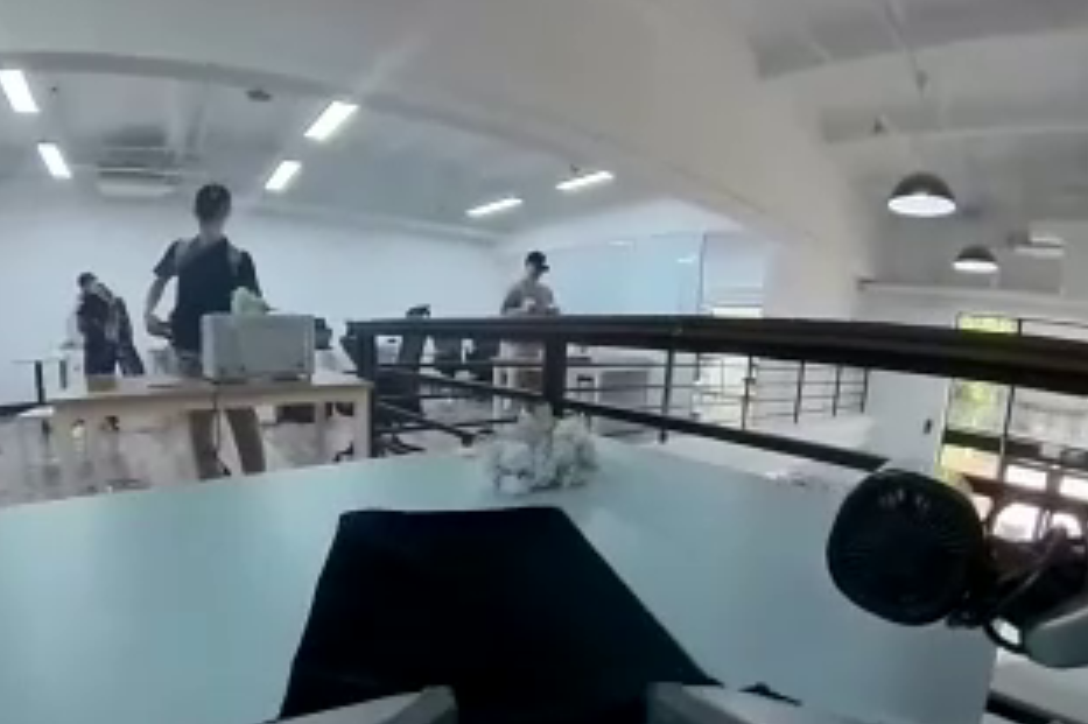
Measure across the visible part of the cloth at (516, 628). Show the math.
Physical span: about 24.3 cm
Edges: (307, 633), (661, 625)
Span in the image = sqrt((661 - 307)^2 + (633 - 625)^2) = 354 px
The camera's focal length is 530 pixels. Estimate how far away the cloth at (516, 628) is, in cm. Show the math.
Distance from the camera = focal length * physical span / span in the image = 530 * 24.3 / 354 = 36.4 cm
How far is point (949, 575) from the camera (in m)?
0.19
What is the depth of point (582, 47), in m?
2.96
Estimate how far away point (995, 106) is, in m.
3.40
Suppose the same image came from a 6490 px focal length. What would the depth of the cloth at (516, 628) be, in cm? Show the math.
Distance from the camera = focal length * physical span / span in the image = 6490 * 24.3 / 354 = 445.5 cm
